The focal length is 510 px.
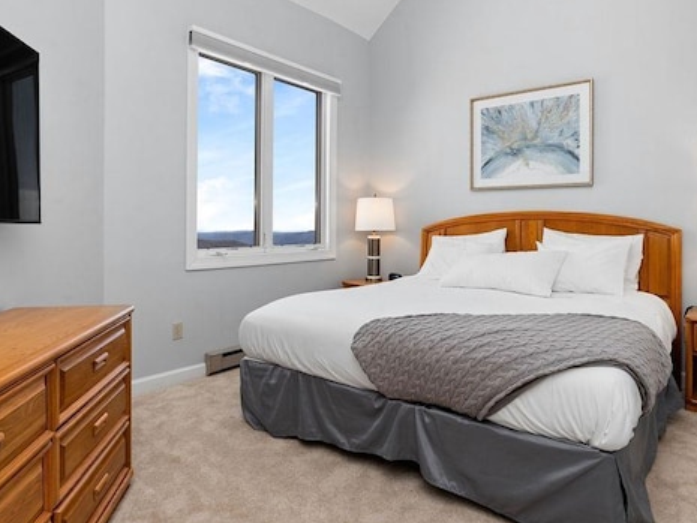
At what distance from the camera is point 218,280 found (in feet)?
12.1

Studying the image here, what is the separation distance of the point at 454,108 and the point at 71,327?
3.38 meters

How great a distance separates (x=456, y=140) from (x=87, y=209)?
9.08 ft

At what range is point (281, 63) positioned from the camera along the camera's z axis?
13.0 ft

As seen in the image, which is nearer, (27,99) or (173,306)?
(27,99)

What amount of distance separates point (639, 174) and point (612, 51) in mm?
877

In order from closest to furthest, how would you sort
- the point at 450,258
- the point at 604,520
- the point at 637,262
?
the point at 604,520, the point at 637,262, the point at 450,258

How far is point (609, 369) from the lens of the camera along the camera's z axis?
5.33ft

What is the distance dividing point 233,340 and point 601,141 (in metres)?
3.00

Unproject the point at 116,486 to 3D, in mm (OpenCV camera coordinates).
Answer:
(-859, 836, 1999)

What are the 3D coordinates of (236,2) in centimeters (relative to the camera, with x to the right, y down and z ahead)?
(-80, -186, 368)

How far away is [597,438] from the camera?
1568 millimetres

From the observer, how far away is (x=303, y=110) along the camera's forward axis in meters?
4.40

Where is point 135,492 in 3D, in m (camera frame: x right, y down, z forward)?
(-0.83, 0.90, 2.10)

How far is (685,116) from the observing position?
3.10 metres

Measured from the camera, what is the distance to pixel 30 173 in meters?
2.21

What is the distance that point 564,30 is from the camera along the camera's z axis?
357cm

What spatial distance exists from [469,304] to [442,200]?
1818 millimetres

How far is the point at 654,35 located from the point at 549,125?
853 mm

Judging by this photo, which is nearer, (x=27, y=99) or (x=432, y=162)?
(x=27, y=99)

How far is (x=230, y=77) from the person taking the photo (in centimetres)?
380

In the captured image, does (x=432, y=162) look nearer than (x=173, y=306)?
No

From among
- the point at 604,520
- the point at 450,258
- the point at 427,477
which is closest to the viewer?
the point at 604,520
